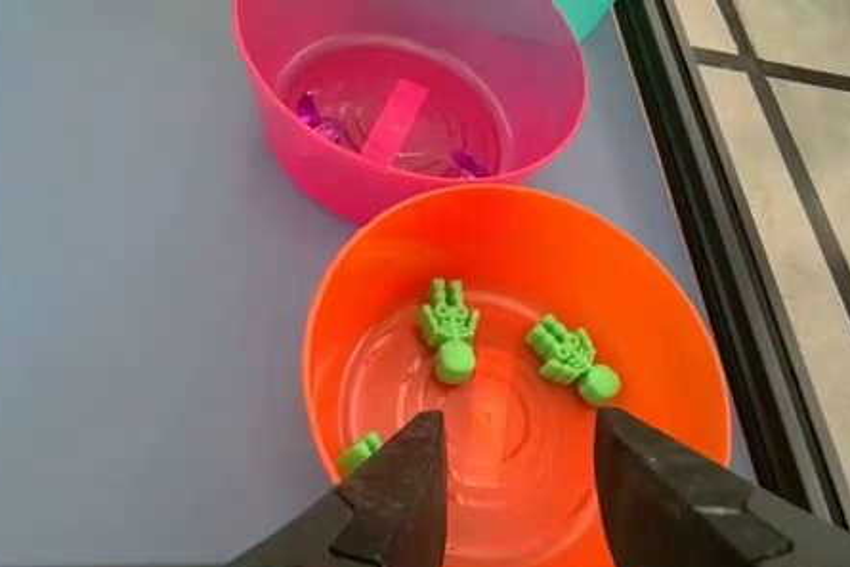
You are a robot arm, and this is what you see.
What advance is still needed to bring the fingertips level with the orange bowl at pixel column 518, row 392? about 0.090 meters
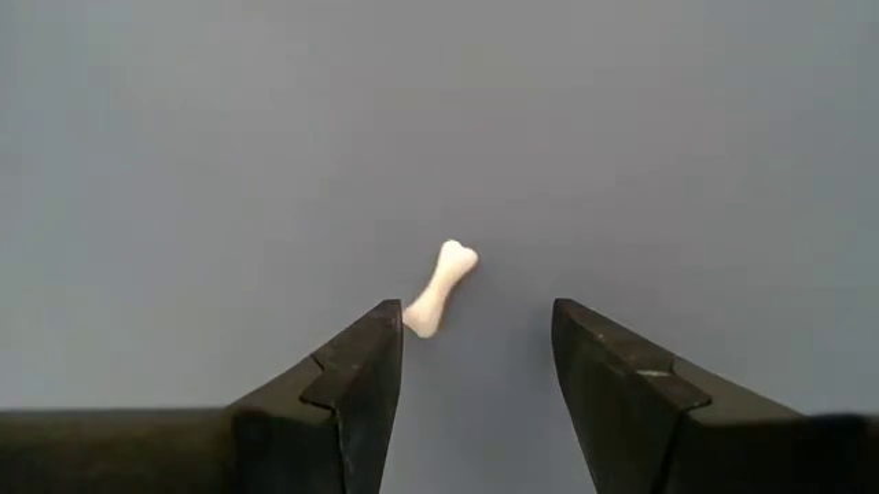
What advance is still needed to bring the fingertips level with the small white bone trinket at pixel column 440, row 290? about 0.010 meters
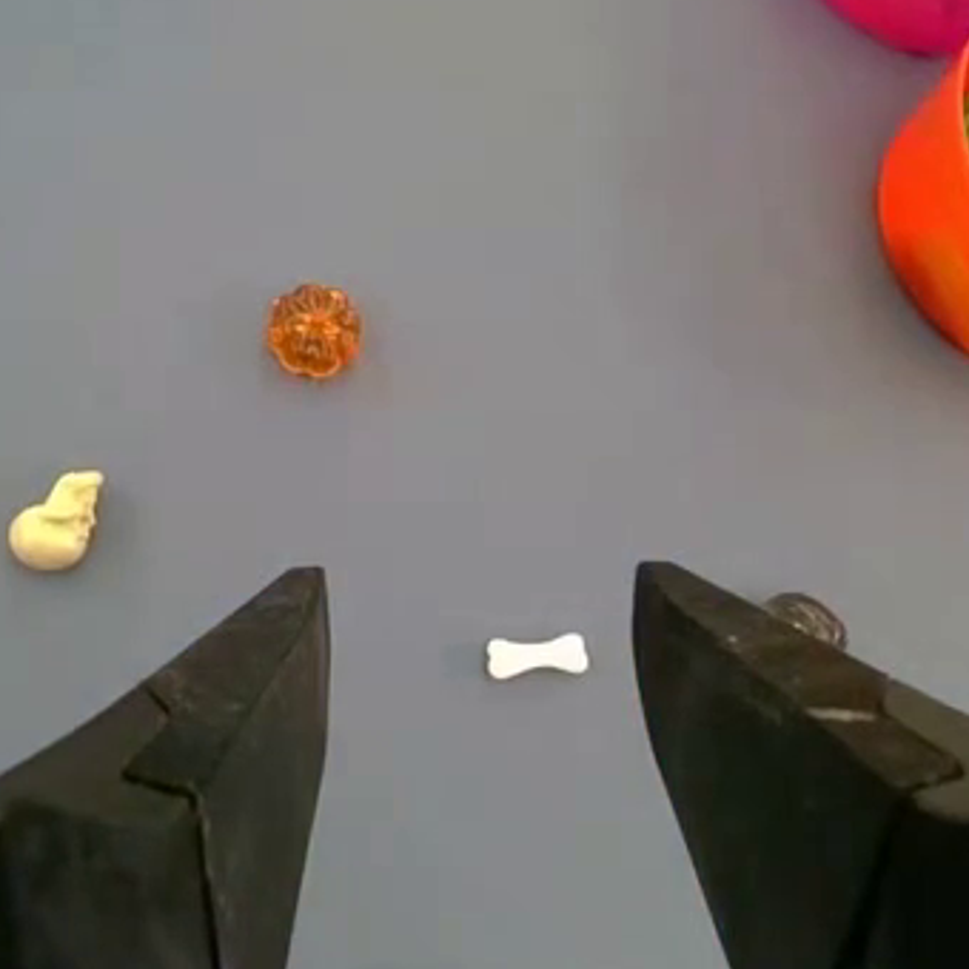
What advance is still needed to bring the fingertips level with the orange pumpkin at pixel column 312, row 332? about 0.129 meters
